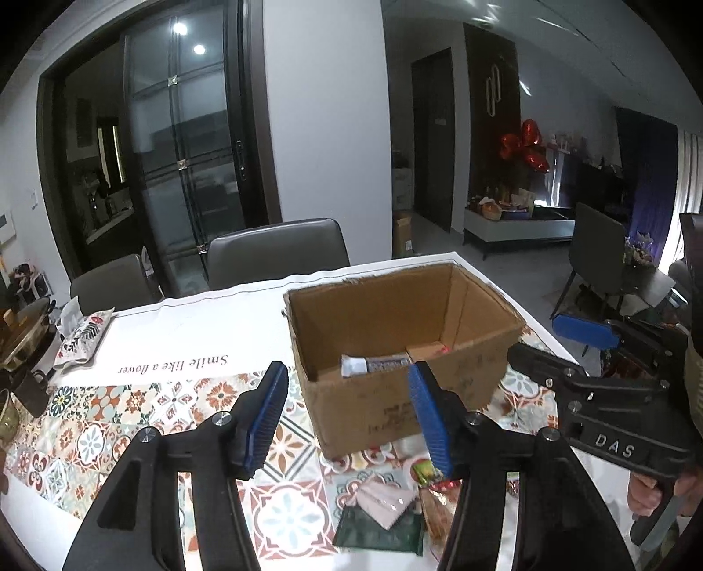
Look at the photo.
Prompt: What is the depth separation between point (x=468, y=371) and point (x=382, y=238), the farther of the two?
Response: 128 centimetres.

Prompt: What depth does the camera see point (x=262, y=138) at?
Response: 108 centimetres.

Prompt: How much distance separates the camera from point (x=426, y=95)?
Response: 247 centimetres.

Prompt: Distance of point (x=501, y=262) from the lens?
Response: 222 centimetres.

Prompt: What's the distance from my viewpoint to point (x=269, y=190)?
Response: 123 centimetres.

